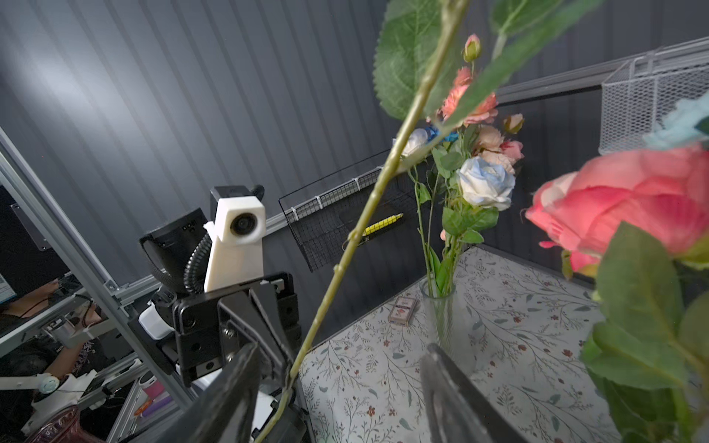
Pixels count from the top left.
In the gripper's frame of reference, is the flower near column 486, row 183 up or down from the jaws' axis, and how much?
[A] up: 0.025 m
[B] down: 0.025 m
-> B
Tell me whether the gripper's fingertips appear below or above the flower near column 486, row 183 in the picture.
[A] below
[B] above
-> A
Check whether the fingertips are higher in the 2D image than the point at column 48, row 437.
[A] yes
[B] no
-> A
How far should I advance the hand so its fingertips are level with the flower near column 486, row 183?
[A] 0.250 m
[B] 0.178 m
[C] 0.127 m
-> A
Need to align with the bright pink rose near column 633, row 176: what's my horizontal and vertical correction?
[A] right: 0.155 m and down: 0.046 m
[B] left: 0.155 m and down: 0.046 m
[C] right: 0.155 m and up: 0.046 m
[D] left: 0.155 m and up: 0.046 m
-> C
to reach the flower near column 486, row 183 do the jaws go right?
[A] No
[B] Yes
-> B
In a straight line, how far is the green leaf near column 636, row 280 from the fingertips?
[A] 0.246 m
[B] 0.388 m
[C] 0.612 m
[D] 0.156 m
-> D
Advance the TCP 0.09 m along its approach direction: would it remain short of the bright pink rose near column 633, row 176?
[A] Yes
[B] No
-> B
